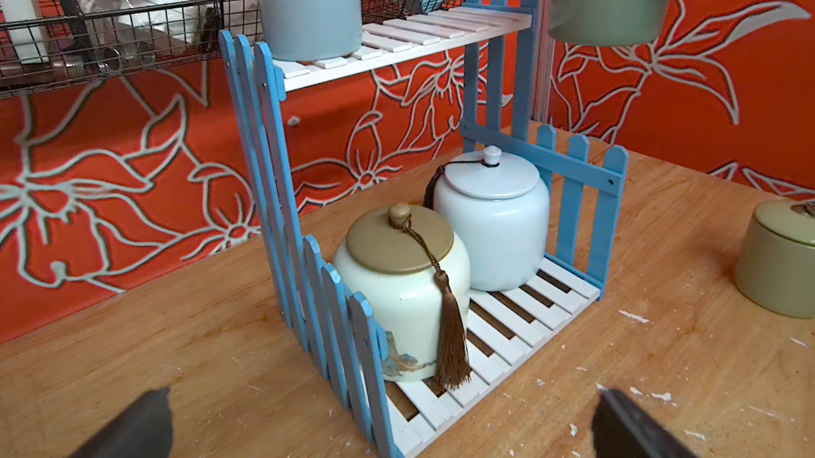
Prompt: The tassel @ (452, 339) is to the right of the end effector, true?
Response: Yes

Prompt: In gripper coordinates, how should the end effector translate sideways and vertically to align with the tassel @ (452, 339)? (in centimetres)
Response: 6.2 centimetres right, 18.7 centimetres down

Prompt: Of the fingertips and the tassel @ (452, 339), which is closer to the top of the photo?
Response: The tassel @ (452, 339)

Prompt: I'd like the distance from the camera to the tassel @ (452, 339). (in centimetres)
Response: 34.9 centimetres

